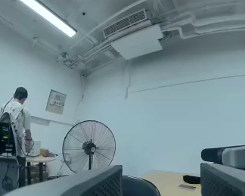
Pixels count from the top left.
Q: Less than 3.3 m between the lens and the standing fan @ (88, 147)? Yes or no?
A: yes
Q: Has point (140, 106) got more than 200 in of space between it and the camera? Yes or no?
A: no
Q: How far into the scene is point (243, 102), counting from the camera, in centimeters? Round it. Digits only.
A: 100
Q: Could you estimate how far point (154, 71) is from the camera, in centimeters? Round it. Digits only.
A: 224
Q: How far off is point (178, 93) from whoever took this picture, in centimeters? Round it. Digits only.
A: 173
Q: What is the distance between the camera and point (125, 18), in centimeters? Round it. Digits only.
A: 182
